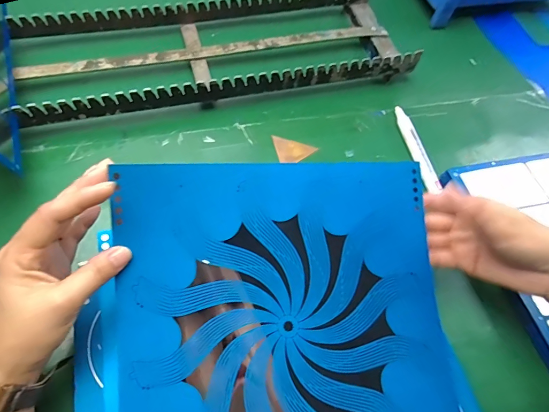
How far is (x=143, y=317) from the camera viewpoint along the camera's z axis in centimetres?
26.1

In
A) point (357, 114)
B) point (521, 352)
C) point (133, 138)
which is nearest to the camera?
point (521, 352)

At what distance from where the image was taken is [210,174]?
0.276 metres

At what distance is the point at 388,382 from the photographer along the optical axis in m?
0.288

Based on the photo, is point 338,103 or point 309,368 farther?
point 338,103

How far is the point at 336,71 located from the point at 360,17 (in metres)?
0.159

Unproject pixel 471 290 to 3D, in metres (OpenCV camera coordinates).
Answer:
(0.194, 0.085, 0.378)

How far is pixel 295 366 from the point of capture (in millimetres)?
277

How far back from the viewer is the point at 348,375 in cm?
28.5

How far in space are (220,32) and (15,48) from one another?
0.900ft

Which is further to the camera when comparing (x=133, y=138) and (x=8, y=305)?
(x=133, y=138)

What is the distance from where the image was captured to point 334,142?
461 mm

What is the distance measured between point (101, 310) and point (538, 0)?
2.611 feet

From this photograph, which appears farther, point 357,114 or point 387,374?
point 357,114

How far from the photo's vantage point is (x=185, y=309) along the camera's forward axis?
10.61 inches

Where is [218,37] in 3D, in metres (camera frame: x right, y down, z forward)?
(-0.084, -0.250, 0.553)

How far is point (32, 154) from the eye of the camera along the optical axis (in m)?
0.397

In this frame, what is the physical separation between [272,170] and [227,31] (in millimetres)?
361

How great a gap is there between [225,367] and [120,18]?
1.517ft

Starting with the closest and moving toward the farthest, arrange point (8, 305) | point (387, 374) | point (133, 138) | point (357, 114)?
1. point (8, 305)
2. point (387, 374)
3. point (133, 138)
4. point (357, 114)

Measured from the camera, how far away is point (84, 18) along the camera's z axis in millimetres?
473

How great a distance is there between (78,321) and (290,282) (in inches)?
7.00

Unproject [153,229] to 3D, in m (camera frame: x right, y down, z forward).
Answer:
(-0.090, 0.018, 0.265)
